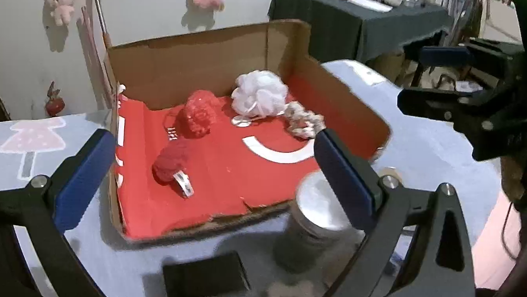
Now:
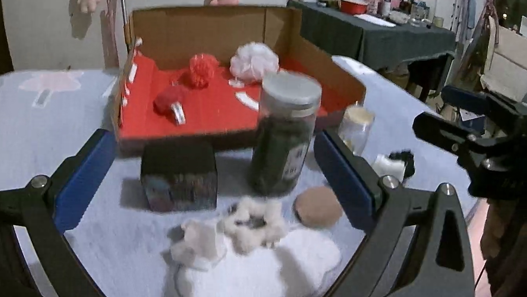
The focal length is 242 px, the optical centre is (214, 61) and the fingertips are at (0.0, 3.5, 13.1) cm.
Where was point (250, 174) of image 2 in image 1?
[276, 252]
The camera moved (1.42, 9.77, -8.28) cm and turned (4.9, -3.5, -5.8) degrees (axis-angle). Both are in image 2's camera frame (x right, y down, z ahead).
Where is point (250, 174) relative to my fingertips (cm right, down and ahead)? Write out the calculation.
Same point in image 1: (276, 252)
Lens distortion: too large to triangulate
Estimated depth ≈ 25.0 cm
Right of the camera ≈ 4.1 cm
Down from the camera ≈ 12.8 cm
From the fingertips = (right, down, depth) − fingertips = (4.1, 12.8, 25.0) − (0.0, 3.5, 13.1) = (4.1, 9.3, 11.9) cm
Would the fingertips close on that exact spot? no
